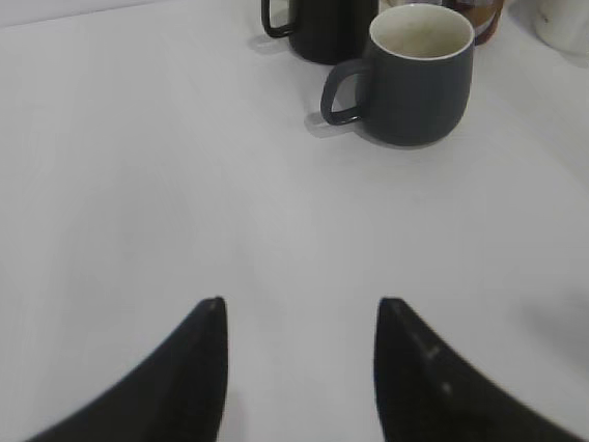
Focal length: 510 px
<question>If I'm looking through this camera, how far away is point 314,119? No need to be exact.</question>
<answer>About 0.44 meters.</answer>
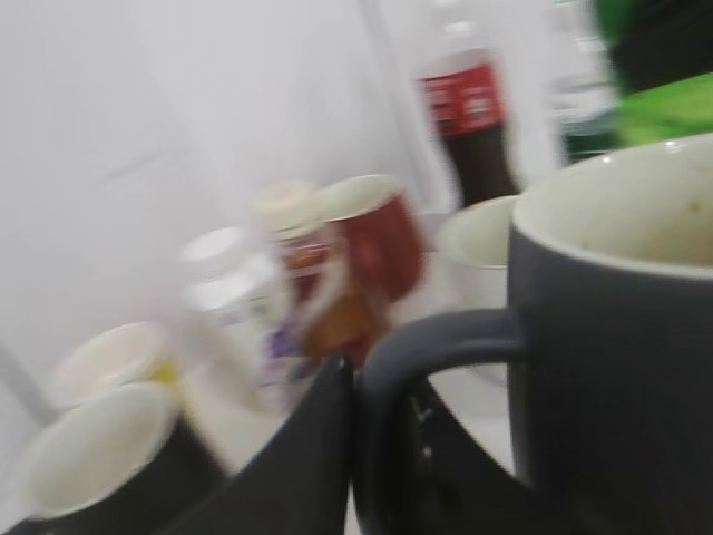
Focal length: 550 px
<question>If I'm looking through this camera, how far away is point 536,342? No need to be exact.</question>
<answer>About 0.09 meters.</answer>
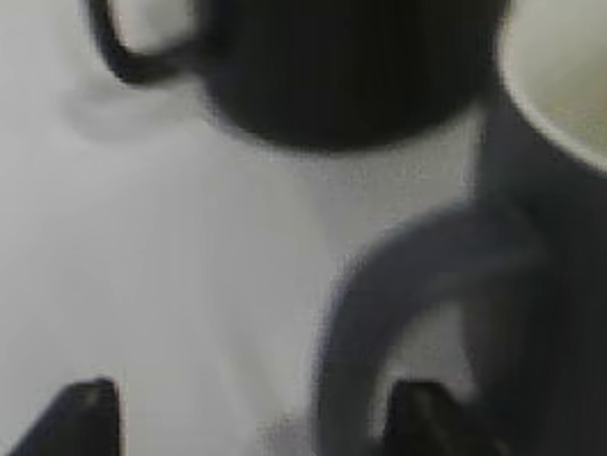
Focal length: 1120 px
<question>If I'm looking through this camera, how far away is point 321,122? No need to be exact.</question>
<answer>About 0.29 meters.</answer>
